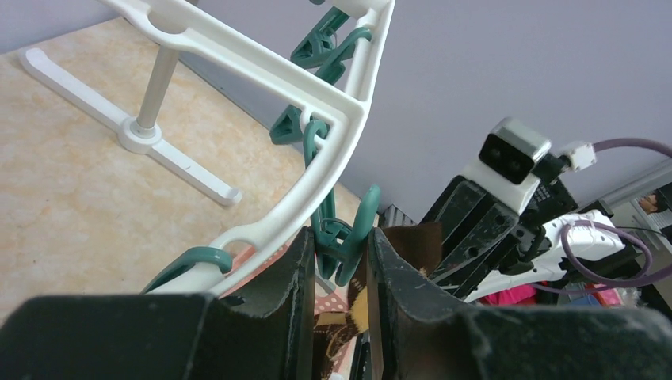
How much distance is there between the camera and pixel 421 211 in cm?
91.3

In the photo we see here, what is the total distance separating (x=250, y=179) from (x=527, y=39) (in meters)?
0.569

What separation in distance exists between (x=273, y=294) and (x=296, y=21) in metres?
0.715

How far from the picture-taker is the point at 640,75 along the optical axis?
0.602 metres

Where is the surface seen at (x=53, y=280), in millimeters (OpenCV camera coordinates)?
(-330, 104, 388)

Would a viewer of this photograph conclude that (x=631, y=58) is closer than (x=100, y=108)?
No

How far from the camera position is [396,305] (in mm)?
67

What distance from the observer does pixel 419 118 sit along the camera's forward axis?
75.3 centimetres

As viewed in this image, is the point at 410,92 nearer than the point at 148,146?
No

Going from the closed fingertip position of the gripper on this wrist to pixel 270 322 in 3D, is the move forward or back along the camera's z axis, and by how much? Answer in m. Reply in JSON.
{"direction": "back", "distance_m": 0.096}

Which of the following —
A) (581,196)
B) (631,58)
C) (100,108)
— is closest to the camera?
(100,108)

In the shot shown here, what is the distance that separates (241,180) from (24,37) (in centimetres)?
38.3

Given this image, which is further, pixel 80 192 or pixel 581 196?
pixel 581 196

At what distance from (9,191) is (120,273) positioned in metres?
0.158

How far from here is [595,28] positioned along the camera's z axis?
0.575m

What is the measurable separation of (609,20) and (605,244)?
0.380m

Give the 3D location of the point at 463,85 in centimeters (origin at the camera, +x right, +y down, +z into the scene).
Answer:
(24.6, -21.1, 68.6)

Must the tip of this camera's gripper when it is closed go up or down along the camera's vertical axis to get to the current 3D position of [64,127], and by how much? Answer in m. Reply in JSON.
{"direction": "up", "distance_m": 0.111}

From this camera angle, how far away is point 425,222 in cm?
29.6

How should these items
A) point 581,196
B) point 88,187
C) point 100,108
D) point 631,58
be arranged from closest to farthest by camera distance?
1. point 88,187
2. point 100,108
3. point 631,58
4. point 581,196

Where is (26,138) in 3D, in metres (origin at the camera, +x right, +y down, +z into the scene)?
(-0.419, -0.068, 0.450)

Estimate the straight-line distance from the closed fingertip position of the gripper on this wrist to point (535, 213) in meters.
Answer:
0.251

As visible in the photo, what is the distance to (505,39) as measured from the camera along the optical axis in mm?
618

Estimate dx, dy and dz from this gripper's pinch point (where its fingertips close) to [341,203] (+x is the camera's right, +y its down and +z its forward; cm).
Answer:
(0.1, 1.1, 64.8)

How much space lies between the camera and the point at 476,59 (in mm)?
650

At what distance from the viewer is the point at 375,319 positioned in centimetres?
10.3

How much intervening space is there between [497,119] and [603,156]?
0.235m
